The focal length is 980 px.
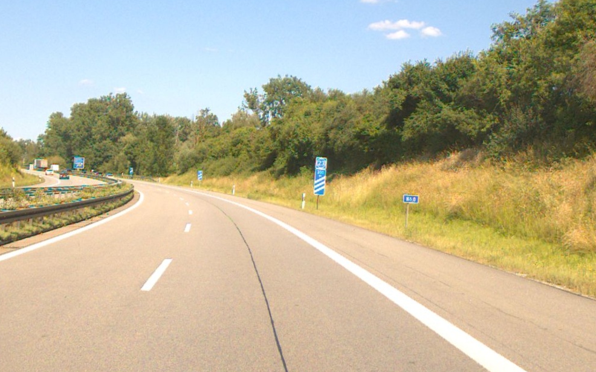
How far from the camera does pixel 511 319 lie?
1129 centimetres

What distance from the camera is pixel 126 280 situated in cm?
1580

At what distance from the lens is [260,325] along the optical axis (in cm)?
1080

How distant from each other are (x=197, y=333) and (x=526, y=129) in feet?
111

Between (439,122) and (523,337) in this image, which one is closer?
(523,337)

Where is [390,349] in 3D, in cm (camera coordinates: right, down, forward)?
(87, 147, 921)

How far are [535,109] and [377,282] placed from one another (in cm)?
2897

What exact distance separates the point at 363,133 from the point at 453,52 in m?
15.4

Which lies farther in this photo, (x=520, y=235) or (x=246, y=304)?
(x=520, y=235)

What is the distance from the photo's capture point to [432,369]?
8.23 m

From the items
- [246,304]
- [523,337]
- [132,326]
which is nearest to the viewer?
[523,337]

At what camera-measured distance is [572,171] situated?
31114mm

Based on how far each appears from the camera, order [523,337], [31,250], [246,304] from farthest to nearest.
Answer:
[31,250], [246,304], [523,337]

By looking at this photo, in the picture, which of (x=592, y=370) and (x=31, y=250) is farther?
(x=31, y=250)

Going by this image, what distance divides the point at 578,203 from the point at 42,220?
17.3 m

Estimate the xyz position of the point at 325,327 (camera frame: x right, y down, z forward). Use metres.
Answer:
(0.30, 1.47, 10.67)

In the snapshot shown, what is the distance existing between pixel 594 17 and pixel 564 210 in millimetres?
9044

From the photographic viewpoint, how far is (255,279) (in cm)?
1614

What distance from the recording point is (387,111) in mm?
77102

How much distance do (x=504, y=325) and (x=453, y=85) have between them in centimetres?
4655

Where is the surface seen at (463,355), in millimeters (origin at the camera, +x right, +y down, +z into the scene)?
(1499, 1465, 8895)

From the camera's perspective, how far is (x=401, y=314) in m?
11.8

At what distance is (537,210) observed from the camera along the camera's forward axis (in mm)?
30794
